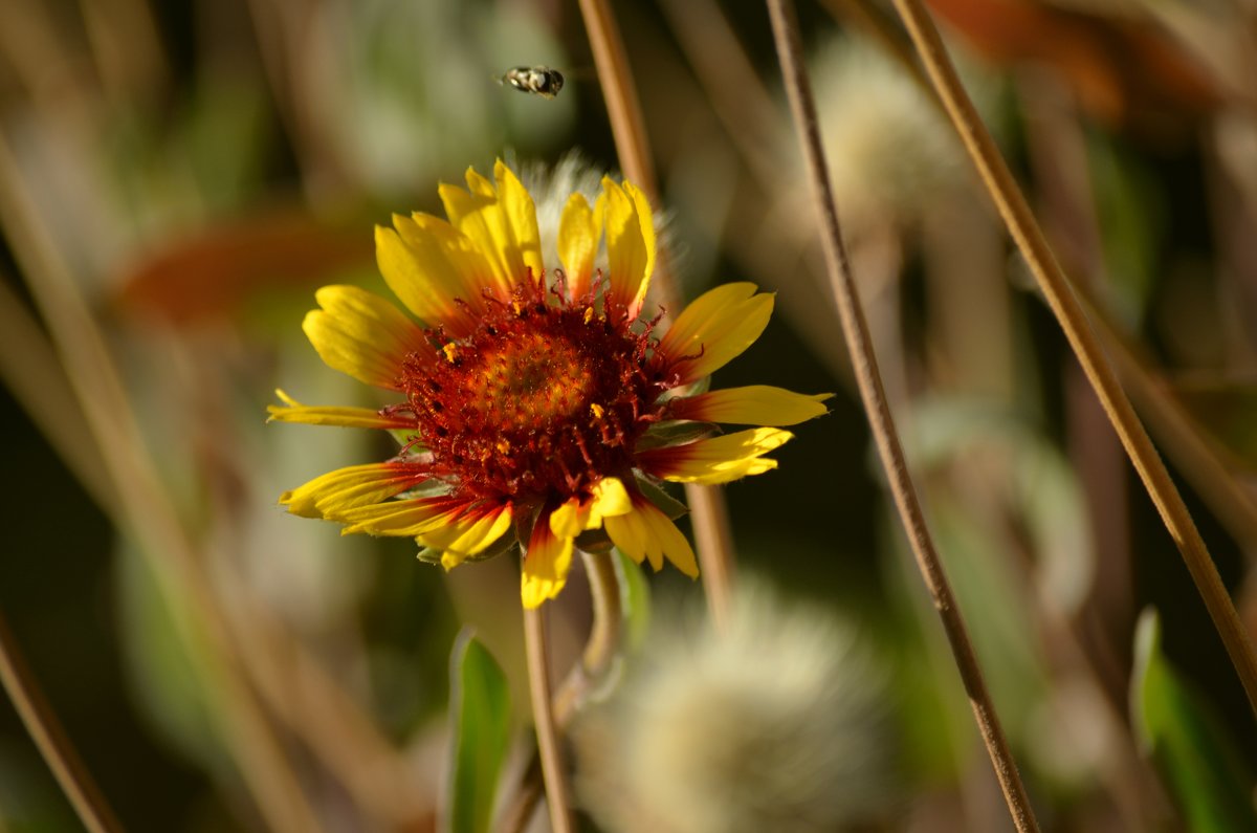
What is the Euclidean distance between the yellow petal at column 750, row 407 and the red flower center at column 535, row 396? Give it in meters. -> roughly 0.038 meters
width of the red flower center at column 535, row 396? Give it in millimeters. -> roughly 30 millimeters
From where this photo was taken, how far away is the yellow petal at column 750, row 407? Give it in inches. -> roughly 8.2 inches
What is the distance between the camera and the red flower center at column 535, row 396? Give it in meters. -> roughly 0.238 meters
